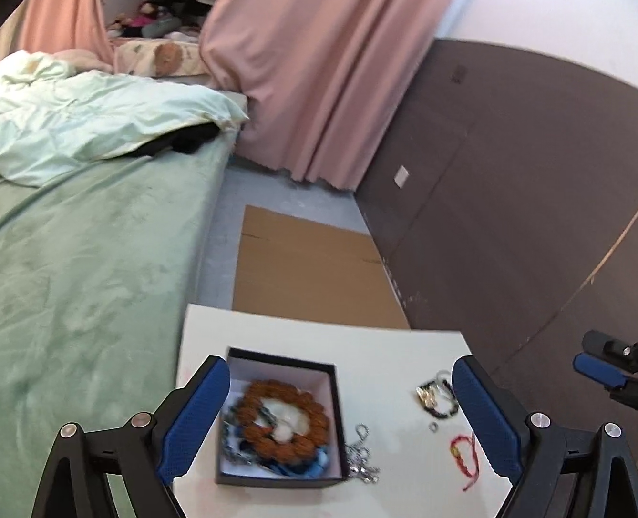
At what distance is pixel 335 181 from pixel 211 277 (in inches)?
41.55

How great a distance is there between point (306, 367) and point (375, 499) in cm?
15.9

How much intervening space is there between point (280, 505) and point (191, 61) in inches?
69.82

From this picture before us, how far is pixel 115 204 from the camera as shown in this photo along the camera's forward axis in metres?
0.40

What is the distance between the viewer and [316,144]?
5.129 feet

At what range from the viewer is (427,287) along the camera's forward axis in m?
1.08

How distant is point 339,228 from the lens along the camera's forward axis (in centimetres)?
151.2

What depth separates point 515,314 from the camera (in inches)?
26.88

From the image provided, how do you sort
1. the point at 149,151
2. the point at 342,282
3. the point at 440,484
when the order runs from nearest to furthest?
the point at 440,484, the point at 149,151, the point at 342,282

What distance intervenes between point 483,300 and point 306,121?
1.24 m

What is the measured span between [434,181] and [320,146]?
0.70 metres

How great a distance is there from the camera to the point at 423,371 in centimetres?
37.5

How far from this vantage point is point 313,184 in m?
1.83

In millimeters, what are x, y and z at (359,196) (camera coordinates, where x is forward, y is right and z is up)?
(1817, 251, 399)

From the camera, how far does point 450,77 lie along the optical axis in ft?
3.66

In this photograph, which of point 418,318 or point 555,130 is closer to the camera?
point 555,130

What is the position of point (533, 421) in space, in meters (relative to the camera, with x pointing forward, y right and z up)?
(0.058, 0.061, -0.046)

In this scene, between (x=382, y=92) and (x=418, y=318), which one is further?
(x=382, y=92)

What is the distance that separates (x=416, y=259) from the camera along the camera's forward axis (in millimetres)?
1167

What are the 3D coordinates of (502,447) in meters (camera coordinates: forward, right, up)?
(0.058, 0.051, -0.053)

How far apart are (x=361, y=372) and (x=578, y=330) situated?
58.8 cm

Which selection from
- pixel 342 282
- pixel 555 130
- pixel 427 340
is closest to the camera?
pixel 427 340

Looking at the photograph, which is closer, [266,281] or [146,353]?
[146,353]
